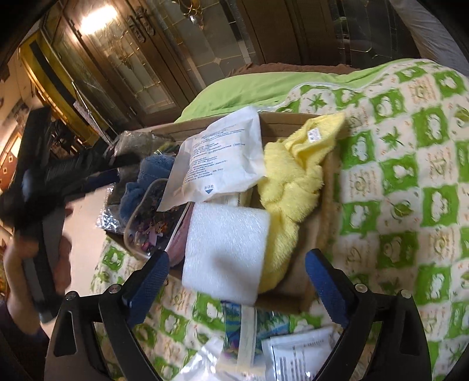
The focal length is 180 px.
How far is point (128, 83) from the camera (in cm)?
117.8
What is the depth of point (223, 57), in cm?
81.0
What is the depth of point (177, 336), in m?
0.137
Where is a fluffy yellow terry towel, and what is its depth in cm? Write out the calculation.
Pixel: (290, 182)
Opposite edges: (257, 189), (316, 207)
Size in the image = √((316 - 257)² + (207 - 189)²) = 62 px
True size ≈ 4.5 cm
Depth = focal length × true size / size in the image = 180 × 4.5 / 62 = 13.1 cm
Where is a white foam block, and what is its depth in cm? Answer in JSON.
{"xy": [225, 251], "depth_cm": 11.3}
